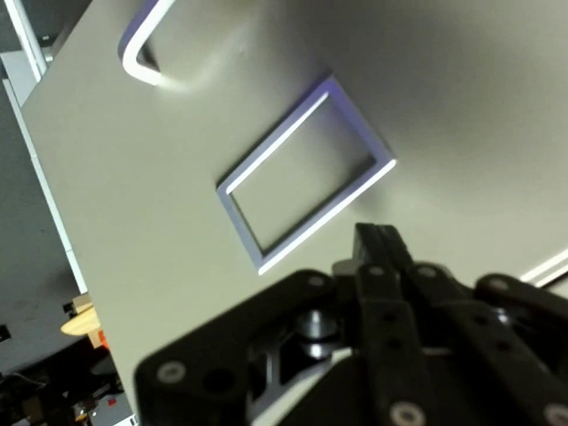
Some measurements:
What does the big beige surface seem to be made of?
It looks like smooth painted metal, though it could be another smooth material.

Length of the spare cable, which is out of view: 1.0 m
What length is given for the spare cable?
The spare cable's length is given as 1.0 m.

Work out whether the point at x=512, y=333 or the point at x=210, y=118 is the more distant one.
The more distant is the point at x=210, y=118.

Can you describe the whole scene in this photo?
A black gripper reaches in from the bottom of the photo toward a plain beige surface. A rectangular frame with bright edges is in the middle of that surface, and part of a curved, bright-edged piece shows at the top. Beyond the surface on the left are a grey floor and some dark clutter.

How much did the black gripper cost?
Can't tell from the photo.

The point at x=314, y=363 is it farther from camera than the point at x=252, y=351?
Yes

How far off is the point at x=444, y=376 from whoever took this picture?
I'd estimate 0.088 m.

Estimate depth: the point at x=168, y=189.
0.279 m or so.

